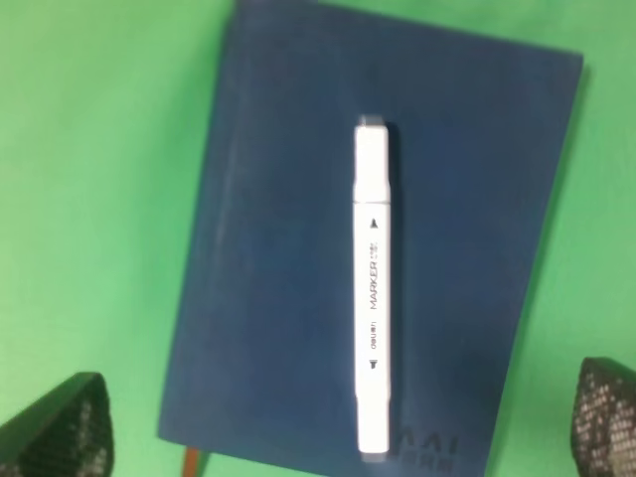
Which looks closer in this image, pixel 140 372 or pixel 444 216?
pixel 444 216

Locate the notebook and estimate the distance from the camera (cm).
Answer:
(269, 269), 29.1 cm

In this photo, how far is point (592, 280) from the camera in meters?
0.30

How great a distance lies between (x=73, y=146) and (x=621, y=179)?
10.65 inches

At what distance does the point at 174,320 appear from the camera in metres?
0.31

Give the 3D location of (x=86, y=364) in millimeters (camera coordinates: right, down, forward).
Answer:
(-120, 64, 314)

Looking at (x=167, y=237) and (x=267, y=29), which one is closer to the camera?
(x=267, y=29)

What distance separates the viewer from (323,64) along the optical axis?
0.922 feet

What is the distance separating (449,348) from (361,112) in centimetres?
11.9

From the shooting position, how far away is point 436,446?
0.29 metres

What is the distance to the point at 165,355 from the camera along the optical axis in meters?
0.31

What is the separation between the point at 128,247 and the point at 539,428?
0.743ft

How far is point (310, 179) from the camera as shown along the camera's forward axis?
28.6cm

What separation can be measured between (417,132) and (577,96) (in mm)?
82

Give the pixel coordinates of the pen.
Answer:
(373, 299)

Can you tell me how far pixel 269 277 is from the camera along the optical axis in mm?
291

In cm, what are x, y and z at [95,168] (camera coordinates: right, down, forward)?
(-11.2, -3.5, 30.6)

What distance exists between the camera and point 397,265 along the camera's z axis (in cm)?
28.7
